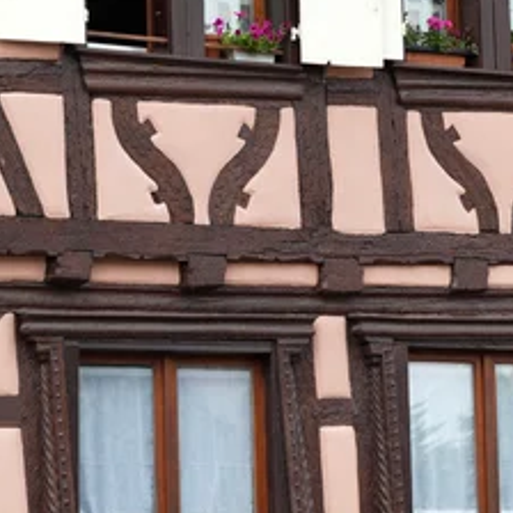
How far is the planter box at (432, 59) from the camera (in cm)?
2089.1
